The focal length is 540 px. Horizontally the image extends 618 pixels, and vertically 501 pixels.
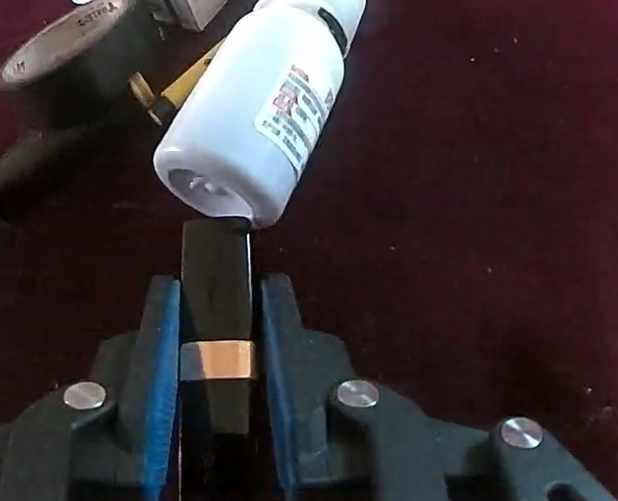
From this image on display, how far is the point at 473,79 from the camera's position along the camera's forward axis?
0.15 meters

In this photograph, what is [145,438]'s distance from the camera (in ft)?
0.24

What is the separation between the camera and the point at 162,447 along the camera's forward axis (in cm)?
7.5

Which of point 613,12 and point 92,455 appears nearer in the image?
point 92,455

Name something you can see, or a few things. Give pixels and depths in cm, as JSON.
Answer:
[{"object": "table", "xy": [529, 20], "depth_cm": 15.1}]

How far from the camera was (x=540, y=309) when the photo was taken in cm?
11.8

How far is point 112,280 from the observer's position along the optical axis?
0.14 metres

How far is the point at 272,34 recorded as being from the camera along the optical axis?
0.416 ft

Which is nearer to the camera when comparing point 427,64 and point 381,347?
point 381,347

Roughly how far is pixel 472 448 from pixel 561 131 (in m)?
0.10

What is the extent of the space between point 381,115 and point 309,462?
0.334 feet

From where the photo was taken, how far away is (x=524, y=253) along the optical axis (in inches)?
4.89

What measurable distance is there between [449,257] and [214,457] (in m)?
0.07

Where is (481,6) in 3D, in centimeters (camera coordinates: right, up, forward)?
(6.0, 7.7, 15.7)

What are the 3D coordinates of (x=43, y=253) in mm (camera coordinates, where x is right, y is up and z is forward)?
(-79, -3, 148)

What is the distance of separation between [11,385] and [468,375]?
12.0 cm

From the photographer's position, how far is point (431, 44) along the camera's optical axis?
15.5 centimetres

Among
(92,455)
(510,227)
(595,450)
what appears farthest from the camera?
(510,227)
